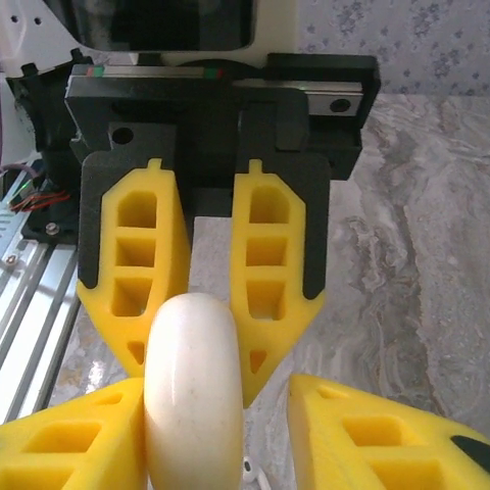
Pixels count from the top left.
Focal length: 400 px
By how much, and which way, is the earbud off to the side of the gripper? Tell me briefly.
From here, 2.3 cm right.

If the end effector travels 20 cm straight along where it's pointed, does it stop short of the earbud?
No.

